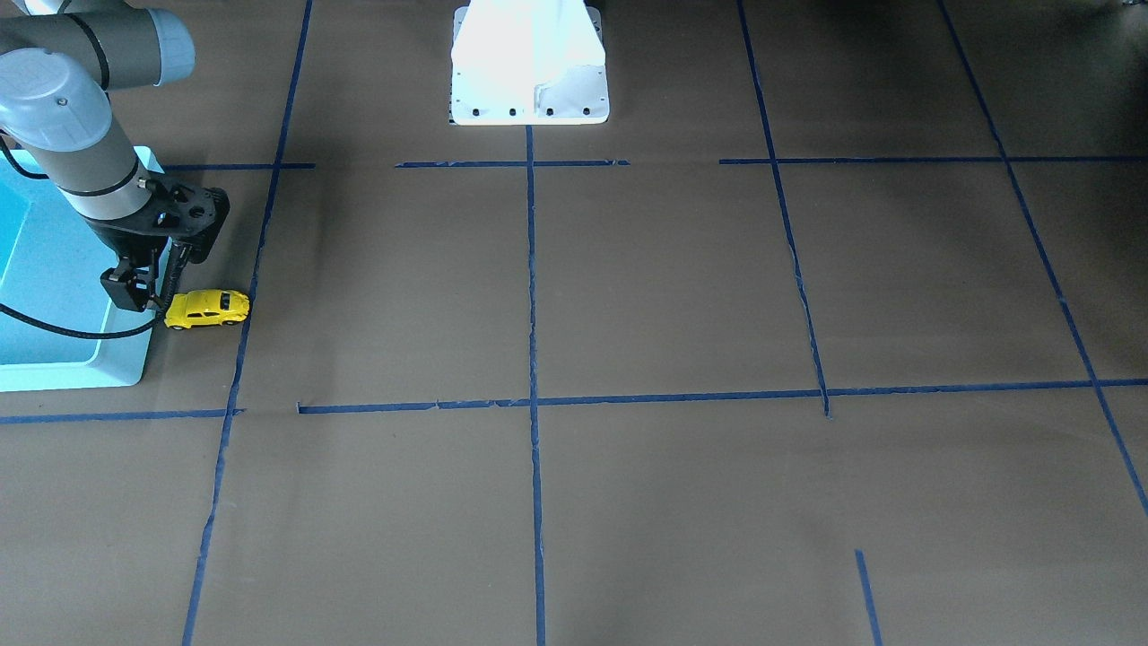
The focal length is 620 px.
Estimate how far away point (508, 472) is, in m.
0.797
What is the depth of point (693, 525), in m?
0.778
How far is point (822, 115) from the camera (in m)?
1.064
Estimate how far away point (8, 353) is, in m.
0.817
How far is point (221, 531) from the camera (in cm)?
75.1
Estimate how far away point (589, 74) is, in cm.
106.1
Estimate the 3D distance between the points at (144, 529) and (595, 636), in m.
0.558
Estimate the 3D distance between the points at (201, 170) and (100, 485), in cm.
48.2
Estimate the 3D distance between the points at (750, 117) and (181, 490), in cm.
101.1
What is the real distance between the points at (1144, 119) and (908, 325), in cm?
66.5
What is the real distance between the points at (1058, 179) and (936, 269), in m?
0.305
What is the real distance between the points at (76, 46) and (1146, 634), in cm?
133.9
